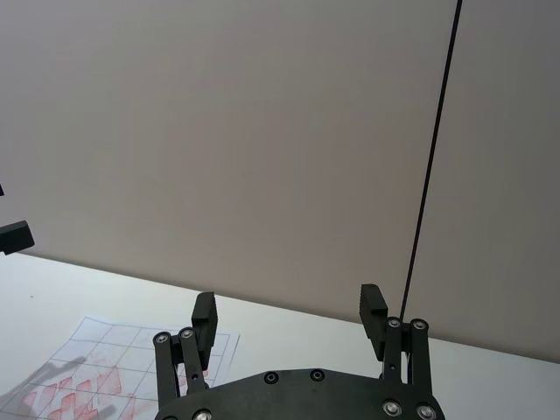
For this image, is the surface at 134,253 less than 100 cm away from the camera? Yes
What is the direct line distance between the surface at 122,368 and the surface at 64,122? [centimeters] 33.7 cm
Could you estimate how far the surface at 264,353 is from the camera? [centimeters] 40.4 cm
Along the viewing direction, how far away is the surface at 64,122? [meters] 0.472 m
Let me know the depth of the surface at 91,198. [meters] 0.504 m
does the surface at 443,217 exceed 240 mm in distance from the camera Yes
